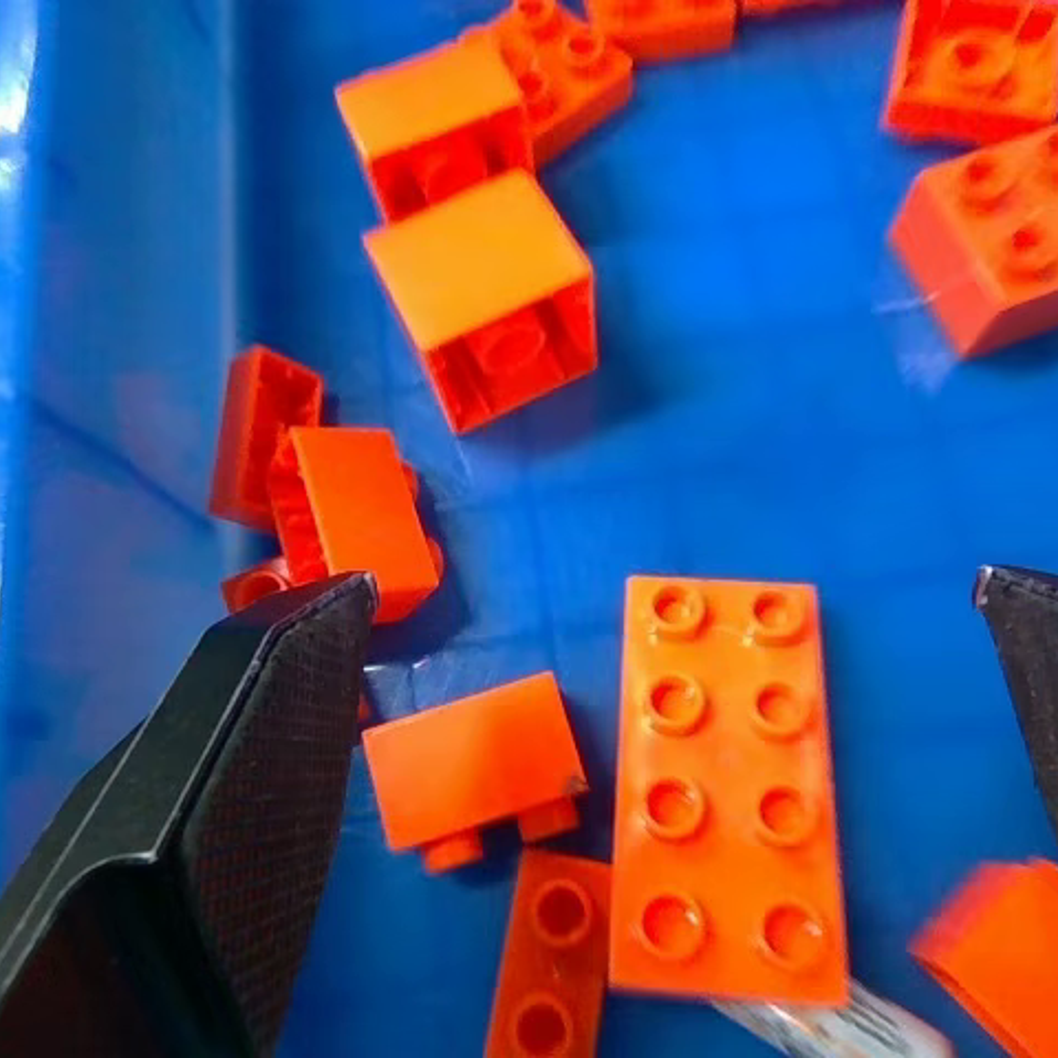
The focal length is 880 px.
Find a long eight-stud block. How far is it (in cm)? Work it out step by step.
Location: (724, 781)
Edges: (727, 1001), (746, 583)
Apparent span = √((746 − 727)² + (1001 − 583)²) = 418 px
Real span ≈ 5.6 cm
Distance = focal length × real span ÷ apparent span = 880 × 5.6 ÷ 418 = 11.8 cm
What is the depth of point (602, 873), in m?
0.121
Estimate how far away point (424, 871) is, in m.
0.129
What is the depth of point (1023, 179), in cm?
14.9
